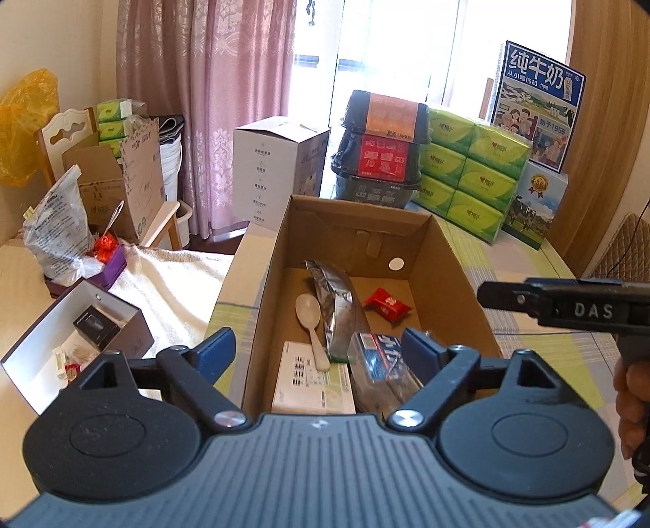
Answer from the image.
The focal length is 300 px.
- Distance of the cardboard box at (452, 262) from the lens? Roughly is fine.
- Maybe 35 cm.
- Range to the silver foil pouch at (337, 309)? Roughly is fine.
- Depth: 35 cm.
- Give the range difference of the spot at pixel (152, 63) relative to the spot at pixel (289, 184). Roughly is fine.
- Estimated 71 cm.
